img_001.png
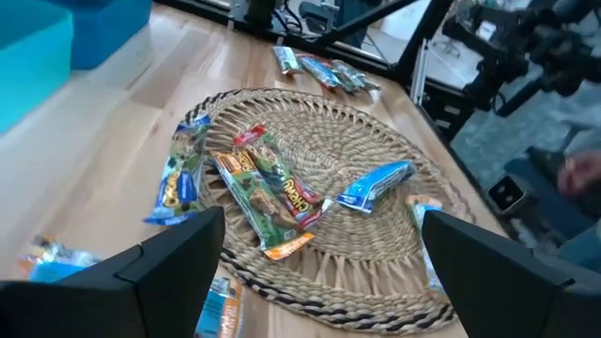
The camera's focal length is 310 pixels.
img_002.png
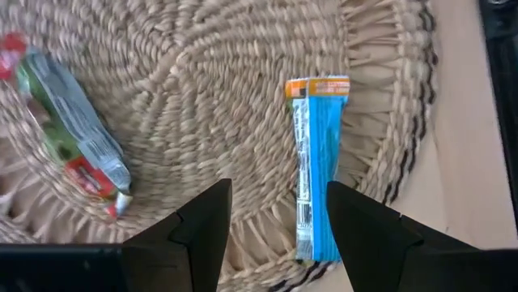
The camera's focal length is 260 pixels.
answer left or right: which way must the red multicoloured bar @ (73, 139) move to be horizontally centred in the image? right
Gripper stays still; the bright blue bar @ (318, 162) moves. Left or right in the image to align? left
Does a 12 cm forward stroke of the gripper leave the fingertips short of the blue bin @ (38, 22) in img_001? yes
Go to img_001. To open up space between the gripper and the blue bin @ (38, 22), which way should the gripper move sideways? right
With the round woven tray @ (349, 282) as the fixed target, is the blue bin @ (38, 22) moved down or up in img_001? down
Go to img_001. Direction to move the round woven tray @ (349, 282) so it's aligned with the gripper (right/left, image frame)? left
